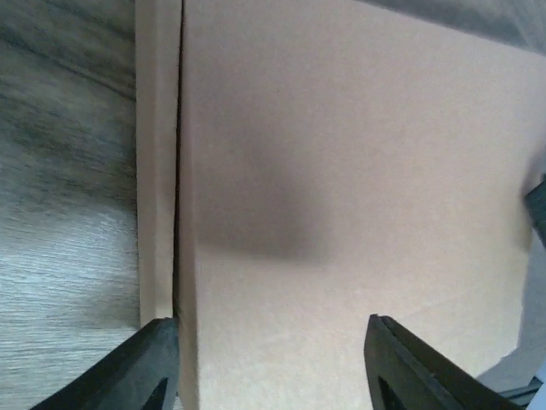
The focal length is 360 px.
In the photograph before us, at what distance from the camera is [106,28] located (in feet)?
0.337

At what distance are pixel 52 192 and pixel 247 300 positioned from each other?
0.262 feet

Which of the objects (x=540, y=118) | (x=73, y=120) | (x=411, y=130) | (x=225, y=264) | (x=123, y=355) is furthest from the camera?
(x=540, y=118)

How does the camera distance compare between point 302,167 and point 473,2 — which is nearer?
point 302,167

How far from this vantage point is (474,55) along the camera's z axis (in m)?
0.179

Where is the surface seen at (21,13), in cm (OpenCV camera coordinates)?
(-6.6, -5.0, 9.2)

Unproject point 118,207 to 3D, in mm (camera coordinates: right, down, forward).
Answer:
(-54, 1, 124)

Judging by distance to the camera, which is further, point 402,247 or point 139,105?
point 402,247

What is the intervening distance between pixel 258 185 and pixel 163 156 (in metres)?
0.036

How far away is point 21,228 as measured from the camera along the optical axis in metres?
0.110

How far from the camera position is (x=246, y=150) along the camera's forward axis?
0.131 metres

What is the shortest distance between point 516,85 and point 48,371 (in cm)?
25.9

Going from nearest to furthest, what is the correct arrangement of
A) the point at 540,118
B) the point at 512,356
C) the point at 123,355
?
1. the point at 123,355
2. the point at 540,118
3. the point at 512,356

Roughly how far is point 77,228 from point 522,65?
233 mm

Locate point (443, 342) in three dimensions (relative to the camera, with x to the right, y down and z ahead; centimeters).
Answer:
(9.5, 7.6, 19.6)

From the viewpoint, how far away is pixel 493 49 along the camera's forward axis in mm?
186

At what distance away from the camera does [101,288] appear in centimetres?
13.1

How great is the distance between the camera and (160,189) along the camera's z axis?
4.79 inches

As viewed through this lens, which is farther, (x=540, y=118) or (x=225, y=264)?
(x=540, y=118)

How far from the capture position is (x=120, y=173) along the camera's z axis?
12.0cm

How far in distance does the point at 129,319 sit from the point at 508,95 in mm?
217

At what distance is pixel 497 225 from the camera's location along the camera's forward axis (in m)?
0.204

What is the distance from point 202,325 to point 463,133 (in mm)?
157
